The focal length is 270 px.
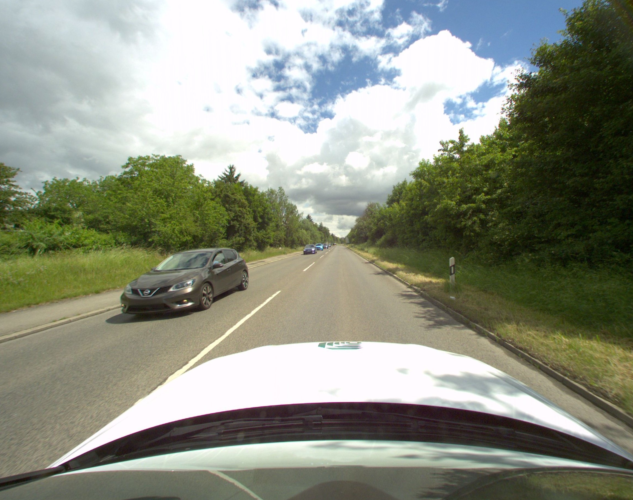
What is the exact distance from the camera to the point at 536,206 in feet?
26.3

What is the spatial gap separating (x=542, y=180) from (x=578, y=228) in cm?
177

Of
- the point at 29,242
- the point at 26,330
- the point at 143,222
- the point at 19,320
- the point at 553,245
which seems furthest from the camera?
the point at 143,222

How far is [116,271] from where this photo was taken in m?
14.1

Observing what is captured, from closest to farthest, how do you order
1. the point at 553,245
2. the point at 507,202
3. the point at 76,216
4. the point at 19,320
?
the point at 19,320 → the point at 553,245 → the point at 507,202 → the point at 76,216

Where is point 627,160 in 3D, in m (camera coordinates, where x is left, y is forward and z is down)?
(-7.00, 5.40, -1.98)

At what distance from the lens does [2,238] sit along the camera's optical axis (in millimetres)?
13185

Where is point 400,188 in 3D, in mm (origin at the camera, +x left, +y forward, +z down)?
(-15827, 48409, -11372)

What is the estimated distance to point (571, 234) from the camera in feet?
25.4

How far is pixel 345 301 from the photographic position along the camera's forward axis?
6.85 m

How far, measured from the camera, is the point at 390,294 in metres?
7.60

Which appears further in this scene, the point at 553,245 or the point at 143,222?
the point at 143,222

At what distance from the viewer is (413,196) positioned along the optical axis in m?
21.6

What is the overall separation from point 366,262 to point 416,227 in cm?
553

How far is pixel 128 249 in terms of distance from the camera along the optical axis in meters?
19.3

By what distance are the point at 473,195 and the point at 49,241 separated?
21.6 m

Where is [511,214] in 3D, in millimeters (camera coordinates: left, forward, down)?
(-7750, 9928, -1392)

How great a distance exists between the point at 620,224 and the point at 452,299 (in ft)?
15.8

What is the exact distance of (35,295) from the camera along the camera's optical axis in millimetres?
9968

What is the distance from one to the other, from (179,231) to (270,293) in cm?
1536

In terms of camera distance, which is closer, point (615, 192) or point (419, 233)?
point (615, 192)

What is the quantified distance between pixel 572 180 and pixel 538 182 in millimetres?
1759

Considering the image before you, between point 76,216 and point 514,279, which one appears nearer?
point 514,279
